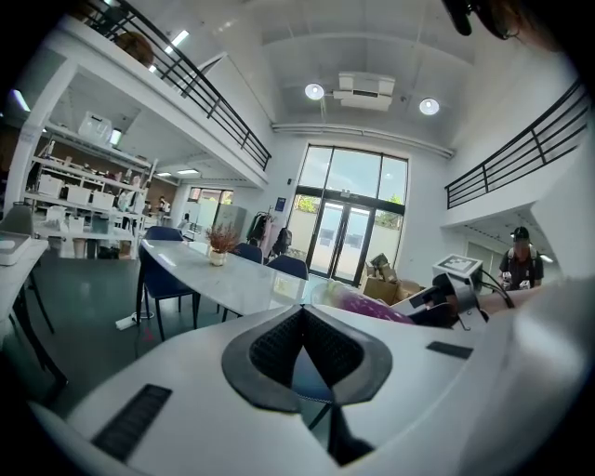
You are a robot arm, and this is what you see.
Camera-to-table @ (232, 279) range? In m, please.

0.68

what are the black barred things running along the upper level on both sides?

metal railings

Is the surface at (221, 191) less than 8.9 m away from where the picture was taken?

Yes.

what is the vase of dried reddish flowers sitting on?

the long white table

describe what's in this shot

A fisheye wrist-camera view of a bright, high-ceilinged workspace with a gripper in front, a long white table with dark blue chairs, shelving on the left, tall glass doors at the back and a person in a cap on the right.

